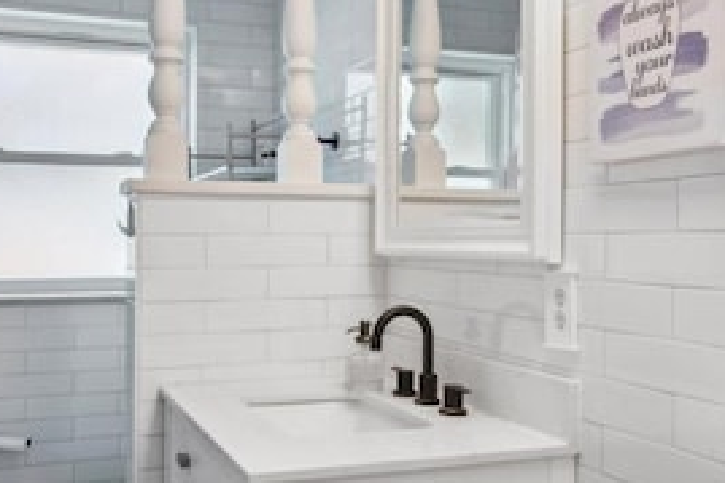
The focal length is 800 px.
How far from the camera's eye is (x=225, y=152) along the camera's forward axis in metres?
2.88

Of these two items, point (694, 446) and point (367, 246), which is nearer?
point (694, 446)

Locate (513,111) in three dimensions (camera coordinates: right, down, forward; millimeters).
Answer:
(290, -253, 1584)

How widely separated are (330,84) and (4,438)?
1.61 meters

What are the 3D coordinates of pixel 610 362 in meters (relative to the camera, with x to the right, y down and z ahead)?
(0.41, 0.20, 1.35)

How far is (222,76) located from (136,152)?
43 centimetres

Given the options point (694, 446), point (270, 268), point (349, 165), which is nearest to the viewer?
point (694, 446)

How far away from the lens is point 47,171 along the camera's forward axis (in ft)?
9.26

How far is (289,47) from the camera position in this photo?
2035 mm

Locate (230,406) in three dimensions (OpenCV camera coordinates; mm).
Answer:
(-284, 349, 1670)

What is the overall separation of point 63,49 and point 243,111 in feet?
2.26

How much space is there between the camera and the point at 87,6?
2.77 metres

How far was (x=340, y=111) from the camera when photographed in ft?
8.25

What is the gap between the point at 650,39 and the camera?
1.25 meters

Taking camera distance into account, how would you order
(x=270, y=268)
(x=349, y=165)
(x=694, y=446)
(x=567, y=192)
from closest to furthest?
1. (x=694, y=446)
2. (x=567, y=192)
3. (x=270, y=268)
4. (x=349, y=165)

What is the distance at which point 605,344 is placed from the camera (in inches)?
53.8

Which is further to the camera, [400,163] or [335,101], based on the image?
[335,101]

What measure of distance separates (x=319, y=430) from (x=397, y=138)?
0.73 metres

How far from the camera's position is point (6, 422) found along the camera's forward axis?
2633 millimetres

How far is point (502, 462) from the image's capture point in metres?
1.36

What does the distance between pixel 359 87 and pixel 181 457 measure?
1201mm

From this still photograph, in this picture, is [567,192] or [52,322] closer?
[567,192]

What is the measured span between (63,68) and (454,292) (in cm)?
181
